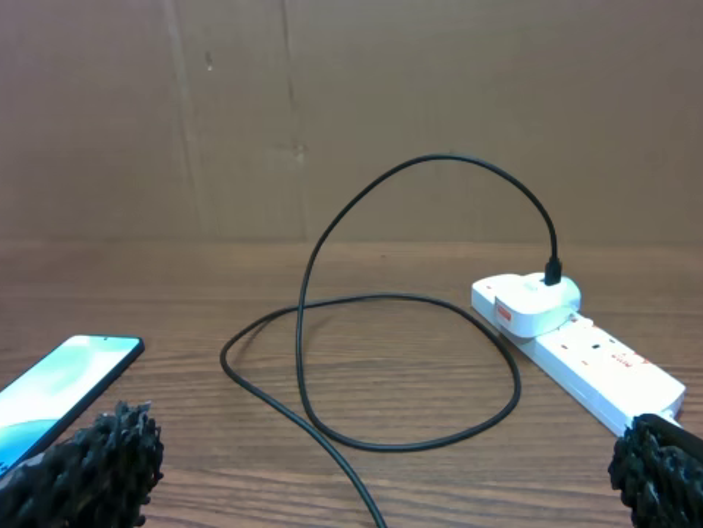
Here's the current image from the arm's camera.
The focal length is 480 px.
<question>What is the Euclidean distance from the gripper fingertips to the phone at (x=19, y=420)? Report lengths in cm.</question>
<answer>38.0cm</answer>
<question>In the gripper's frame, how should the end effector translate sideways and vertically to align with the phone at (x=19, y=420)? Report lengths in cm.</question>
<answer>27.8cm left, 17.6cm down</answer>
